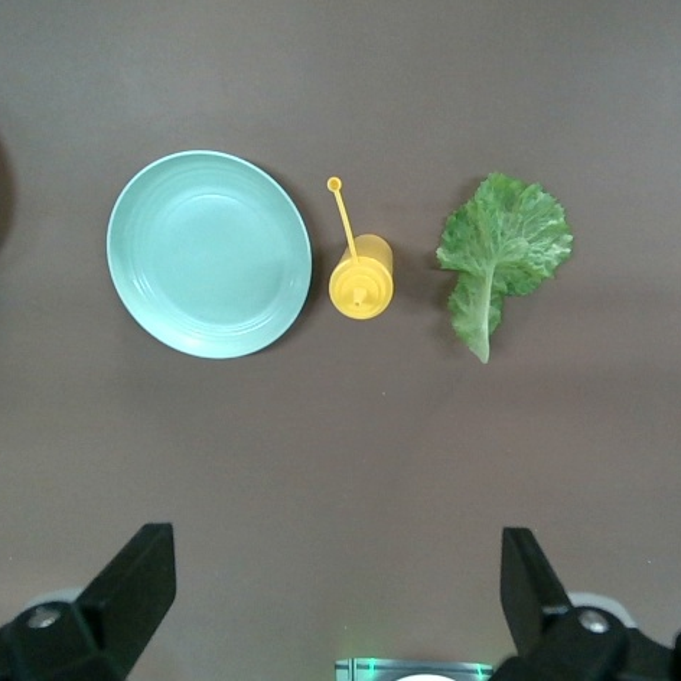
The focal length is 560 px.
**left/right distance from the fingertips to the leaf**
right: 133mm

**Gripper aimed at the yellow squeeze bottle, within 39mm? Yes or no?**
no

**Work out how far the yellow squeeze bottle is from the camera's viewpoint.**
about 405mm

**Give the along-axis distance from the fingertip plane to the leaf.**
about 371mm

